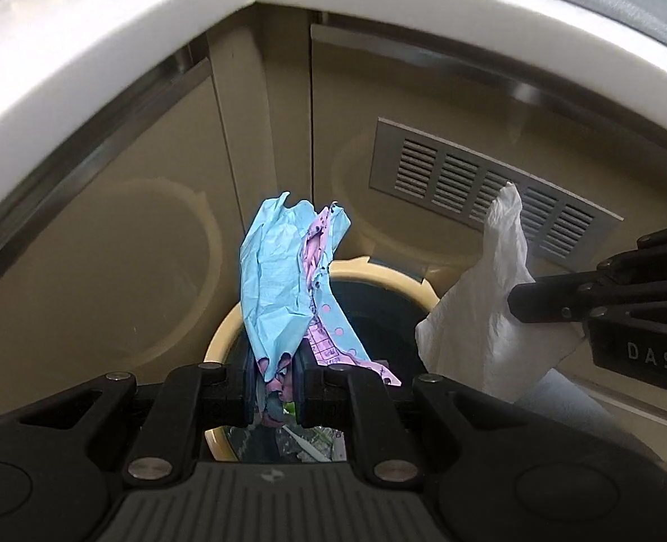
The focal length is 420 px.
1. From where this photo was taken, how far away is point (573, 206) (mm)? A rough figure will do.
311 mm, roughly.
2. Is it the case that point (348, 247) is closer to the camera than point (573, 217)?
No
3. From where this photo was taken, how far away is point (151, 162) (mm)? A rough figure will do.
The camera is 258 mm from point (151, 162).
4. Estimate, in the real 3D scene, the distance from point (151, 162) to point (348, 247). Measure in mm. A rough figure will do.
About 291 mm.
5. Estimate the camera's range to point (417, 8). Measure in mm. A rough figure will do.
Its depth is about 228 mm.
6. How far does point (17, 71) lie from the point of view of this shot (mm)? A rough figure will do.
It's roughly 155 mm from the lens.
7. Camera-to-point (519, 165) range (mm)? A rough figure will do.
Approximately 309 mm.
